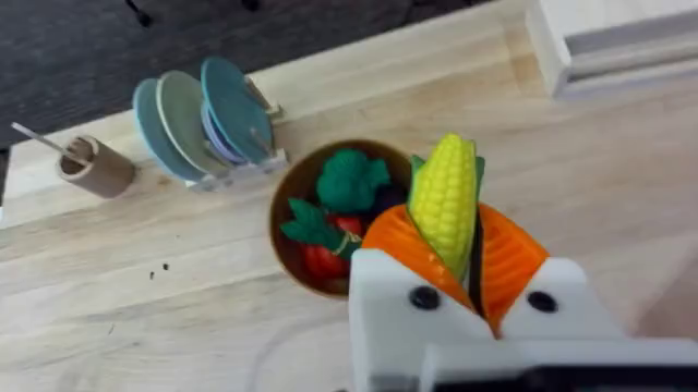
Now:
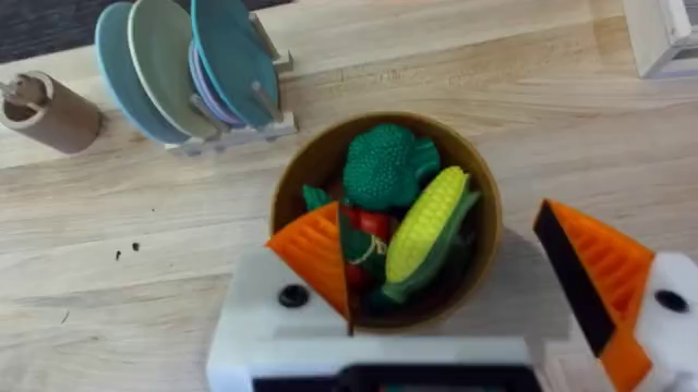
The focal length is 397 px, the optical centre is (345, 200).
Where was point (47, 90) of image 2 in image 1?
[93, 149]
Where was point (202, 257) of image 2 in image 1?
[219, 270]
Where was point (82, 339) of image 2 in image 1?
[125, 345]
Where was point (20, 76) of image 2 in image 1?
[77, 139]
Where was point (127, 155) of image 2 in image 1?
[154, 195]
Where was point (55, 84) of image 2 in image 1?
[99, 144]
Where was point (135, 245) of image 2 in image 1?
[165, 266]
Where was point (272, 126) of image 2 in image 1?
[268, 161]
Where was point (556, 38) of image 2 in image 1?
[484, 74]
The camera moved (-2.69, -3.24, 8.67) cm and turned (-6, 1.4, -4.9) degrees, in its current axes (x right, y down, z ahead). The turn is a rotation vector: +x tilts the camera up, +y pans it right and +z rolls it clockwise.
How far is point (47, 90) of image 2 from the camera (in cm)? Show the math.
Same point in image 1: (93, 149)
Lens distortion: small
Without the rotation = (93, 149) rotated by (6, -1.4, 4.9) degrees = (81, 82)
Disparity in x = 81 - 47 = 34 px
Pixels from centre = 81 - 345 = -264 px
Depth = (focal length · move right - pixels from centre · move ahead) / disparity = (397 · (-2.69) - (-264) · 8.67) / 34 = (-1067.93 - (-2288.88)) / 34 = 1220.95 / 34 = 35.9 cm
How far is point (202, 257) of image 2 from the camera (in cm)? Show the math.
Same point in image 1: (219, 270)
Lens distortion: small
Without the rotation = (219, 270) rotated by (6, -1.4, 4.9) degrees = (206, 217)
Disparity in y = 217 - 257 = -40 px
Pixels from centre = 217 - 200 = 17 px
Depth = (focal length · move down - pixels from centre · move ahead) / disparity = (397 · (-3.24) - 17 · 8.67) / (-40) = (-1286.28 - 147.39) / (-40) = -1433.67 / (-40) = 35.8 cm
